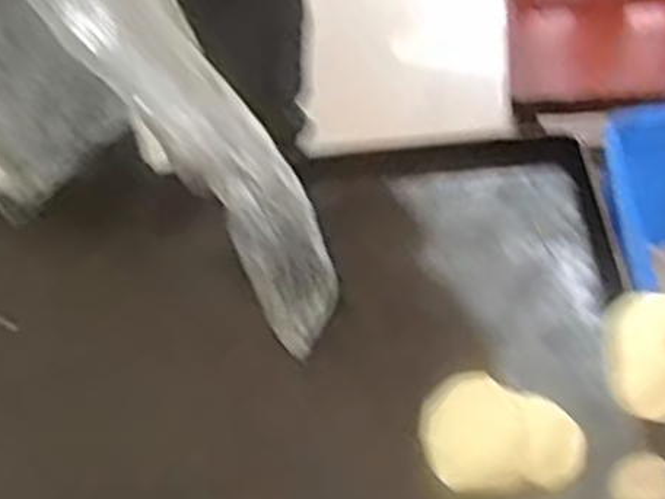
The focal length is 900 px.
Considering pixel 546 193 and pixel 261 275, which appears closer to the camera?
pixel 261 275

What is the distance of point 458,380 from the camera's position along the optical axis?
65.1 centimetres

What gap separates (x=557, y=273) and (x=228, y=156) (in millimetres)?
292

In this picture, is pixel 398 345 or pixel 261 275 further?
pixel 398 345

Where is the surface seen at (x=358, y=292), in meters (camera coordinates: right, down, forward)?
(0.024, 0.037, 0.772)

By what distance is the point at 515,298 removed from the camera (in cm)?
73.1

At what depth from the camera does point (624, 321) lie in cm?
47.0

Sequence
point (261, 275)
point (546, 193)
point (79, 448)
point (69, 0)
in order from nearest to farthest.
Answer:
point (69, 0) → point (261, 275) → point (79, 448) → point (546, 193)

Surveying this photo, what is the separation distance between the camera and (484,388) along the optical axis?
25.15 inches

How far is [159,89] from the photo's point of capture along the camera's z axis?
57.6cm

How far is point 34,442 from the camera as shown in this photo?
712 millimetres

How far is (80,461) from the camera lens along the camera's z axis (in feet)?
2.303

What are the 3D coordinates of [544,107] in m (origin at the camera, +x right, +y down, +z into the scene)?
(0.259, -0.175, 1.094)

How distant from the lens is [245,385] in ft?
2.424

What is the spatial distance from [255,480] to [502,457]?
203mm

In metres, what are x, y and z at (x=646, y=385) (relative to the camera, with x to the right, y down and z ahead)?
(0.169, 0.073, 0.462)

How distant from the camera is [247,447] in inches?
28.14

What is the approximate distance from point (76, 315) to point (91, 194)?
0.150m

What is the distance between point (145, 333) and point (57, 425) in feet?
0.314

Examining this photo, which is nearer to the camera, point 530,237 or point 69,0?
point 69,0

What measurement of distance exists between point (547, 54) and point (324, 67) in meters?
1.118

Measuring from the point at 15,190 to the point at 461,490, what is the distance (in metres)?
0.381

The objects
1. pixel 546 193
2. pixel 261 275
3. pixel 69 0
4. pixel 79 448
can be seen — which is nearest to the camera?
pixel 69 0
